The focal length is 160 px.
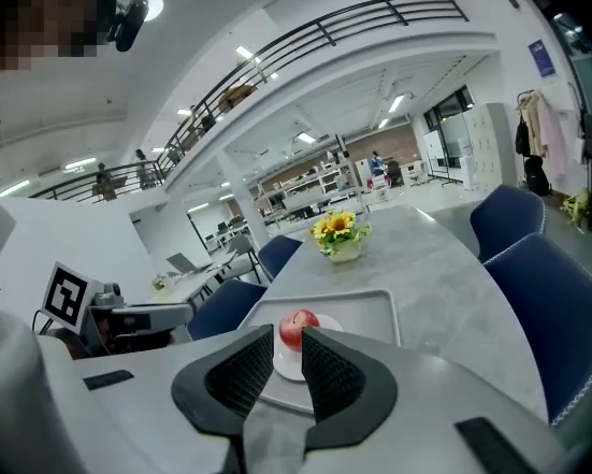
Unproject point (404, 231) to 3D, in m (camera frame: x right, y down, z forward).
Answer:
(0.445, -0.027, 0.608)

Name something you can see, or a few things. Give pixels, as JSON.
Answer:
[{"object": "apple", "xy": [299, 327]}]

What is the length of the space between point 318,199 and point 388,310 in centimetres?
262.8

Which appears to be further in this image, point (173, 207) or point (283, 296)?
point (173, 207)

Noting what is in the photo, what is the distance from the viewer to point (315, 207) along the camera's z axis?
487.8 centimetres

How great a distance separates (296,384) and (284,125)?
4.43m

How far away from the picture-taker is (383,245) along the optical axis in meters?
0.58

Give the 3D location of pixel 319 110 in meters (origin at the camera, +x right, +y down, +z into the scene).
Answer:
(0.601, -3.035, 3.386)

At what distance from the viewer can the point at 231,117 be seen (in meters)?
2.44

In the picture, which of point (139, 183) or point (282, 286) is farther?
point (139, 183)

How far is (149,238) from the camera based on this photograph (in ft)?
12.64

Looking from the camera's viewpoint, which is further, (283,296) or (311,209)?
(311,209)

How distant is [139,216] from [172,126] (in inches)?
149.88

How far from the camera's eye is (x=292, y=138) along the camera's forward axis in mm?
4056

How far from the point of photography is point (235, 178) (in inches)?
120.28

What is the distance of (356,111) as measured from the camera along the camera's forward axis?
3.98 metres

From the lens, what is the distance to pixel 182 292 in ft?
3.06

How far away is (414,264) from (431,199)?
4528 millimetres
